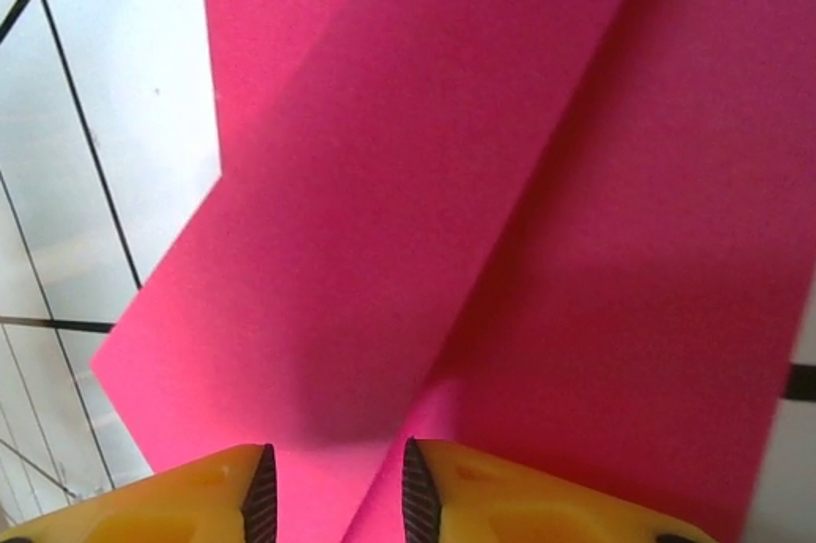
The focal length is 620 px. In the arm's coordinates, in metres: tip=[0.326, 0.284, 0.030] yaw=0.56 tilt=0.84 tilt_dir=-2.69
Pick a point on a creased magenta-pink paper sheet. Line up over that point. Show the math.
Creased magenta-pink paper sheet: pixel (290, 323)
Spot straight below the gripper: (400, 434)
Error right in the picture ≈ -0.024 m
Error up in the picture ≈ 0.012 m
Picture right, in the arm's axes = (cos(yaw), sin(yaw)) = (cos(0.56), sin(0.56)) = (0.847, 0.531)
Picture up, in the arm's axes = (-sin(yaw), cos(yaw)) = (-0.531, 0.847)
Move = error right × picture right + error up × picture up = -0.024 × (0.847, 0.531) + 0.012 × (-0.531, 0.847) = (-0.027, -0.003) m
New position = tip + move = (0.326, 0.284) + (-0.027, -0.003) = (0.299, 0.281) m
Distance to move = √((-0.027)² + (-0.003)²) = 0.027 m
Lined up already (within 0.02 m)? 0.027 ≥ 0.02, so no
